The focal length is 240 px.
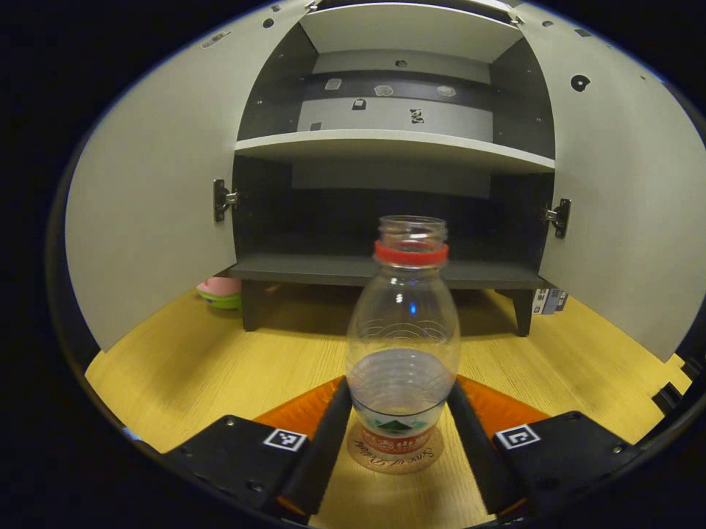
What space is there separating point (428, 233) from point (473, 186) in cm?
47.9

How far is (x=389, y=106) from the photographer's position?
1.475 feet

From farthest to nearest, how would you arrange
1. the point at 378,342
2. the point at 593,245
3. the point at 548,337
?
1. the point at 548,337
2. the point at 593,245
3. the point at 378,342

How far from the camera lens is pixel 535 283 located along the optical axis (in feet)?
0.811

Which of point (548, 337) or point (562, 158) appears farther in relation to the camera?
point (548, 337)

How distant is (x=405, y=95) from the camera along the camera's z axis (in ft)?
1.418

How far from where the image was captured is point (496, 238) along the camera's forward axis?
0.425 m

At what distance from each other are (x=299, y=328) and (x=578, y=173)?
480 millimetres

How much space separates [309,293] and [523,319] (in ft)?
1.326

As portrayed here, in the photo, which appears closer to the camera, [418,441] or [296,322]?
[418,441]

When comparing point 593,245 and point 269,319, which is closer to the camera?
point 593,245

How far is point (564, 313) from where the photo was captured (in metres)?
0.349

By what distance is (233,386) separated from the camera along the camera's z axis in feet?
0.776

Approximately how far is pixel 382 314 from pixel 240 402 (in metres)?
0.253

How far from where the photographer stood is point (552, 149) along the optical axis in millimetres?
218

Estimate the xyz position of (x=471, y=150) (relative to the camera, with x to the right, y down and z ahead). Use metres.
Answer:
(0.146, -0.171, 0.244)

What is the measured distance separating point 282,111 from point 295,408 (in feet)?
1.820

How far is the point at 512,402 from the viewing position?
0.079 metres

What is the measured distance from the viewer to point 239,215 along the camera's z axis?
0.312m

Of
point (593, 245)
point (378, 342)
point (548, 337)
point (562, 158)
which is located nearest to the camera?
point (378, 342)

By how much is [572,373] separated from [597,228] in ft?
0.823

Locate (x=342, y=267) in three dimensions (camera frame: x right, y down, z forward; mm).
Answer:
(-14, 4, 306)

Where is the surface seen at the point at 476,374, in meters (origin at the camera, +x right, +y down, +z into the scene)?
(0.156, 0.167, 0.248)
